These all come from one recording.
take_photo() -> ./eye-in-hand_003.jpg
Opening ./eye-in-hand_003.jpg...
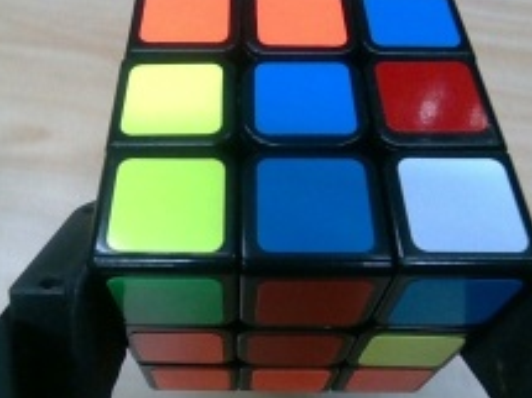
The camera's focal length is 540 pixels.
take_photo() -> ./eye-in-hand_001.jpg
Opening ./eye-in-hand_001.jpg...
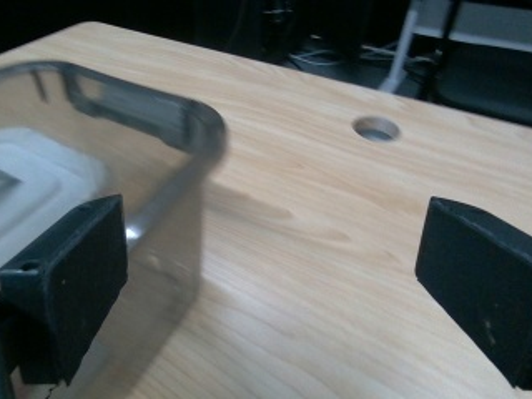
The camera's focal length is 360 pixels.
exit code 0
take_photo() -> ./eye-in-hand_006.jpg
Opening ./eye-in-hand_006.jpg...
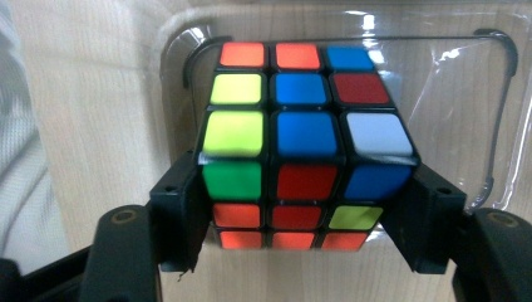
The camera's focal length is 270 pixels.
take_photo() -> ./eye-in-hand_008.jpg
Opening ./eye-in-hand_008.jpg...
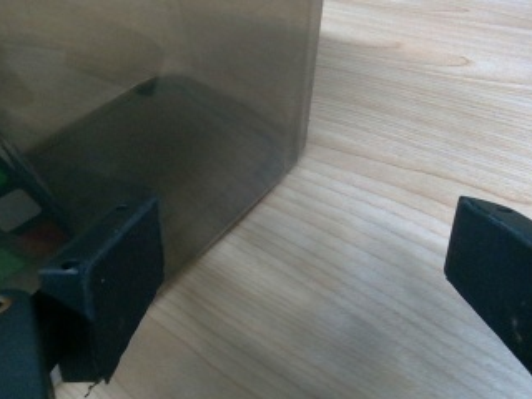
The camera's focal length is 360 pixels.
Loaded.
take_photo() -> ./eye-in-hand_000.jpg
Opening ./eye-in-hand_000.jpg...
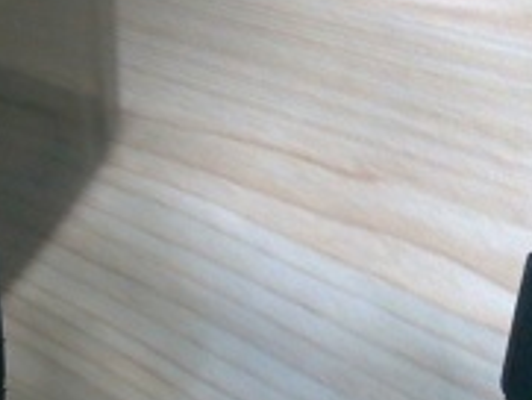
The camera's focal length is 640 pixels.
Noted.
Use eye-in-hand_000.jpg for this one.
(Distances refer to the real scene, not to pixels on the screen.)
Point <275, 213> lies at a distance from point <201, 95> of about 4.8 cm.
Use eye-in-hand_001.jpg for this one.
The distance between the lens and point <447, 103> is 87.3 cm.
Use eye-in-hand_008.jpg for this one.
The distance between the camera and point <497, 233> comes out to 7.7 cm.
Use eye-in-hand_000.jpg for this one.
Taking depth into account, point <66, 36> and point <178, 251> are 9.4 cm apart.
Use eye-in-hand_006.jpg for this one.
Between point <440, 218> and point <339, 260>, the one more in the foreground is point <440, 218>.
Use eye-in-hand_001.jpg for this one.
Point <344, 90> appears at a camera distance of 46.7 cm.
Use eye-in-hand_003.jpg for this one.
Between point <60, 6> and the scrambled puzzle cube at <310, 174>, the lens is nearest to the scrambled puzzle cube at <310, 174>.
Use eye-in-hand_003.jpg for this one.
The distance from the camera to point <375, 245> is 6.6 cm.
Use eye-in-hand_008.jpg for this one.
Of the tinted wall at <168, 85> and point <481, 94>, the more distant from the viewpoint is point <481, 94>.
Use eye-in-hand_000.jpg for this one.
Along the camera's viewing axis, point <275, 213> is 16.0 cm out.
